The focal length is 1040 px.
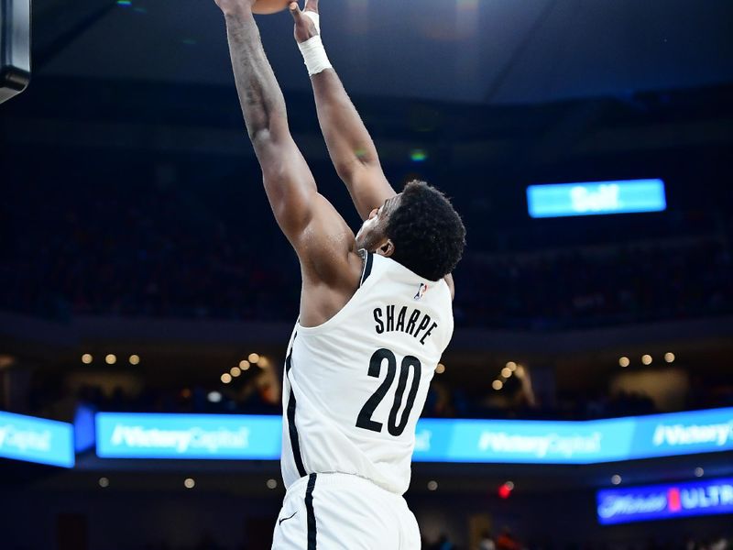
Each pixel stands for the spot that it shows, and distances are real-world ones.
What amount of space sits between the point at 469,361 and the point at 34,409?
11453 mm

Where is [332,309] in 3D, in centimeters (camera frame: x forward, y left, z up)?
(335, 11, -11)

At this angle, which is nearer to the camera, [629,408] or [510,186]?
[629,408]

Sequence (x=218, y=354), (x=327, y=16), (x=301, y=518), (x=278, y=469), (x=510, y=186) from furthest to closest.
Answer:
(x=510, y=186)
(x=218, y=354)
(x=278, y=469)
(x=327, y=16)
(x=301, y=518)

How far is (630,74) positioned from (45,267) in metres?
13.5

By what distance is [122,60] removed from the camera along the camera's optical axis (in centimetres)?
1861

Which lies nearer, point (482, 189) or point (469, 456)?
point (469, 456)

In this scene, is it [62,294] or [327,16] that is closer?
[327,16]

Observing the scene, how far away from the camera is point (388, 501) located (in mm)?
3395

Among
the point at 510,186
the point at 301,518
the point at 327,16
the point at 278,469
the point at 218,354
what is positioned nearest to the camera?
the point at 301,518

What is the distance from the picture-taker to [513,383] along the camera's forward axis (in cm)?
3009

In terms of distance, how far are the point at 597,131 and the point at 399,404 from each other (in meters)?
27.9

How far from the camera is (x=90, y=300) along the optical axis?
23641 mm

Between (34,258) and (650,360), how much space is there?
52.2 feet

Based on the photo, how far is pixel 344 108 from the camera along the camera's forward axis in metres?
4.05

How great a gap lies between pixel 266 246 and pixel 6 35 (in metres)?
26.7

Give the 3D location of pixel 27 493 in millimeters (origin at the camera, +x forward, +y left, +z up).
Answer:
(24156, 7884, -5089)

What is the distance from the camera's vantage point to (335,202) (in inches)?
1154

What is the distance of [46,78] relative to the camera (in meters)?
24.8

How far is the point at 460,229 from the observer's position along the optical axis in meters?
3.44

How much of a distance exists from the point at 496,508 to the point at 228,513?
272 inches

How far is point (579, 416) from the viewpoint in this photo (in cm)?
2273

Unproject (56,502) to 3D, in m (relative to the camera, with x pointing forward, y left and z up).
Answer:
(24.52, 7.33, -5.38)
